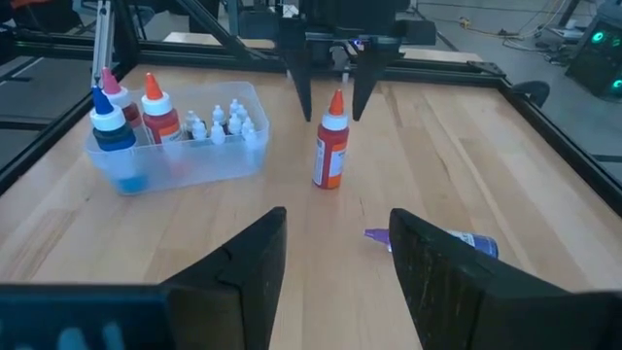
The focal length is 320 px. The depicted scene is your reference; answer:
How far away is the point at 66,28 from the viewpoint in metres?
2.576

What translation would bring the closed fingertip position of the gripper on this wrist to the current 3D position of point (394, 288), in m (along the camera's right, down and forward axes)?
(0.067, 0.085, 0.178)

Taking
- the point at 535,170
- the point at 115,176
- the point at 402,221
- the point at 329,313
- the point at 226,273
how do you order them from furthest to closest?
the point at 535,170
the point at 115,176
the point at 329,313
the point at 402,221
the point at 226,273

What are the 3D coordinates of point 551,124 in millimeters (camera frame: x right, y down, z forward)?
(390, -80, 502)

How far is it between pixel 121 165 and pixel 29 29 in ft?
1.747

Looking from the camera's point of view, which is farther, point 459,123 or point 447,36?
point 447,36

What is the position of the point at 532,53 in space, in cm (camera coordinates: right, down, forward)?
(241.3, -131.1, 337.5)

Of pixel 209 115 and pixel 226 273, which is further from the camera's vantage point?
pixel 209 115

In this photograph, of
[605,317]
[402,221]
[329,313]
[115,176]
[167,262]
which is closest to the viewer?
[605,317]

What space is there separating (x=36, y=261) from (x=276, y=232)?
1.033 ft

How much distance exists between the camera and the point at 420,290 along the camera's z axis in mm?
81

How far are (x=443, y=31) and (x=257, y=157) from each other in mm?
4057

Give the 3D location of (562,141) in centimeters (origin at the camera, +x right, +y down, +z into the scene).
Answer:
(37.9, -5.0, 46.7)

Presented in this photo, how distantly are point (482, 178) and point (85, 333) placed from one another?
1.490 feet

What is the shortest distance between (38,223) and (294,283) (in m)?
0.267

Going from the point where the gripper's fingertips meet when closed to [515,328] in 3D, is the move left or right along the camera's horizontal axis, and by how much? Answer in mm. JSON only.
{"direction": "right", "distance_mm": 21}

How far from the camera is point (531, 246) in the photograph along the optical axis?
33.3cm

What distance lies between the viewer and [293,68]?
0.949 ft

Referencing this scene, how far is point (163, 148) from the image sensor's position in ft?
1.047

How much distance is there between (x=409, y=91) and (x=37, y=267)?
0.582 metres

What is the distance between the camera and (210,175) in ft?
1.203

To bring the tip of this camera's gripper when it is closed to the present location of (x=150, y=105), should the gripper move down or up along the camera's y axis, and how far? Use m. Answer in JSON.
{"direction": "up", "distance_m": 0.089}

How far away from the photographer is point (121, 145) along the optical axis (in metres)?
0.310

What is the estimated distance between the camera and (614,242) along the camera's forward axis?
1.131ft

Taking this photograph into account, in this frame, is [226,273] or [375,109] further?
[375,109]

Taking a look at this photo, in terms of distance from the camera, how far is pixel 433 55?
718 mm

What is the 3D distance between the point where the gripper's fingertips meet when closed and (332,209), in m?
0.247
